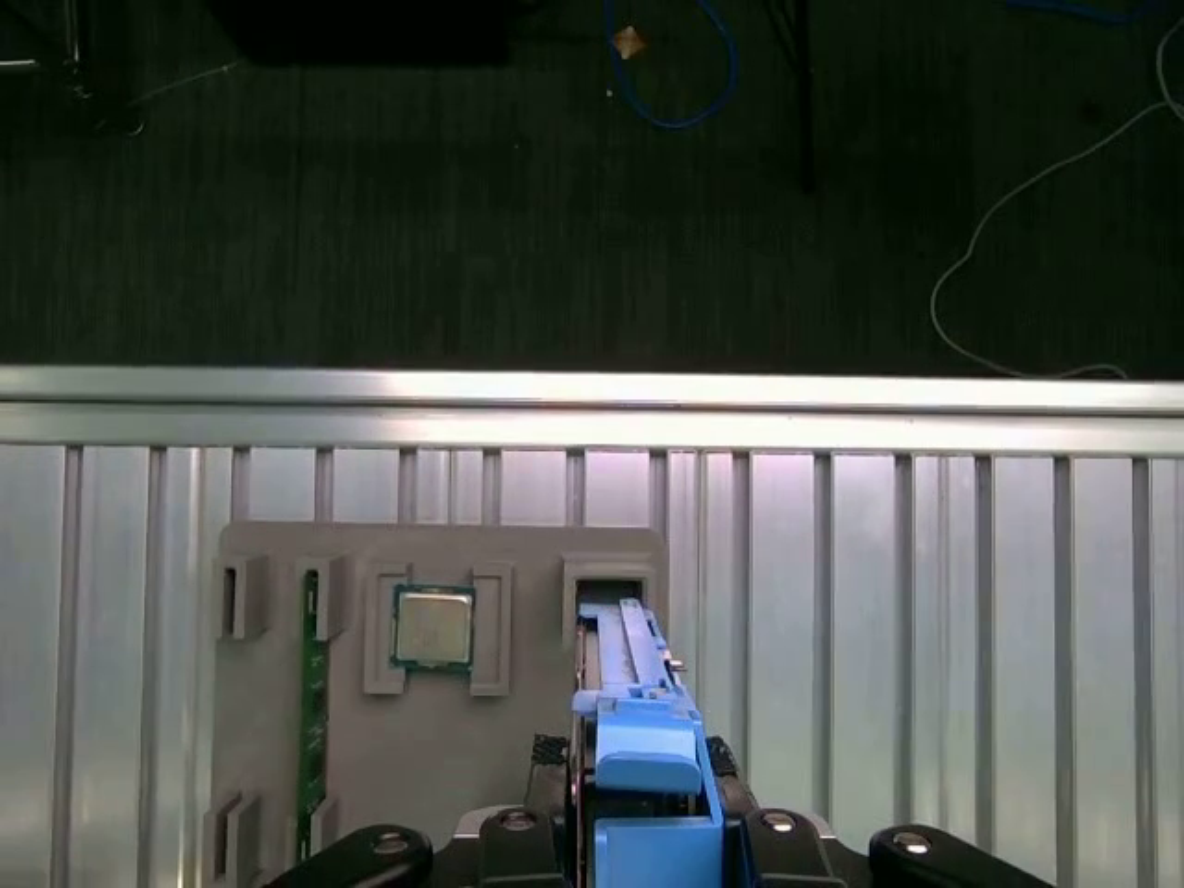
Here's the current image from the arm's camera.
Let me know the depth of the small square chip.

0.325 m

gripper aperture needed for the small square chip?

0.036 m

